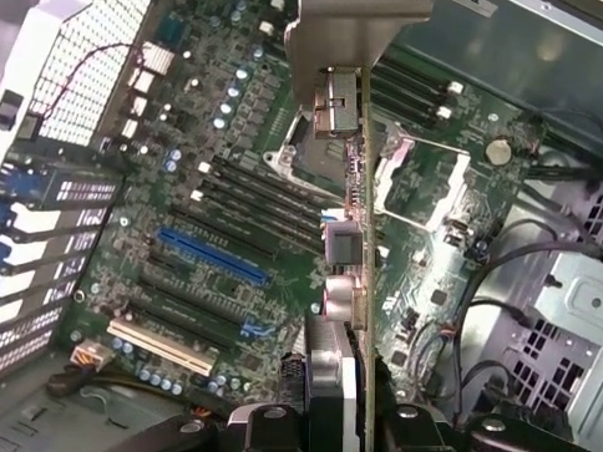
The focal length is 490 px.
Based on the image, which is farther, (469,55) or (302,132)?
(302,132)

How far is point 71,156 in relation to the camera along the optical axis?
1.075 feet

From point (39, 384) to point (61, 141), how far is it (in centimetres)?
16.9

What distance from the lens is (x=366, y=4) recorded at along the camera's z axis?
0.323 ft

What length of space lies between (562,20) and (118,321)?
0.350 metres

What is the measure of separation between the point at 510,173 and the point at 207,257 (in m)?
0.245

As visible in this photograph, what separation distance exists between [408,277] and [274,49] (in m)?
0.205

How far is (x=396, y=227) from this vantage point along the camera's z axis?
1.259ft

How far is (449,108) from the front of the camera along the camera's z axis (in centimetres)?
36.6

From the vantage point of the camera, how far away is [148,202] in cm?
38.6

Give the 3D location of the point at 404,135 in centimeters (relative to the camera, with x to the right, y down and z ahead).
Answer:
(7.9, -6.9, 37.3)

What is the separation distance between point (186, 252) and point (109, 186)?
0.248 ft

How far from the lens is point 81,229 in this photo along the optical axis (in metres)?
0.349

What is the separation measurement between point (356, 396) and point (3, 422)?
0.267 m

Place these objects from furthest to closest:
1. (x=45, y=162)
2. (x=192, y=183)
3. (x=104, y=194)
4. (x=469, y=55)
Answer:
1. (x=192, y=183)
2. (x=104, y=194)
3. (x=469, y=55)
4. (x=45, y=162)

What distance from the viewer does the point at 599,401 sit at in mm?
310

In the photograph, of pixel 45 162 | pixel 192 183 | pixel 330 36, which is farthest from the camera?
pixel 192 183

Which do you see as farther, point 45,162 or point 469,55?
point 469,55

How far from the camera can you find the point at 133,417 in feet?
1.153

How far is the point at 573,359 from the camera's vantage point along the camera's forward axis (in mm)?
331

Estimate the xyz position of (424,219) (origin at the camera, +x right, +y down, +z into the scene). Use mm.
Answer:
(96, -5, 383)

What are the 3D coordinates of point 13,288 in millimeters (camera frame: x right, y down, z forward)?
(-171, 37, 292)

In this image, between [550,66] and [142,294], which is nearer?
[550,66]
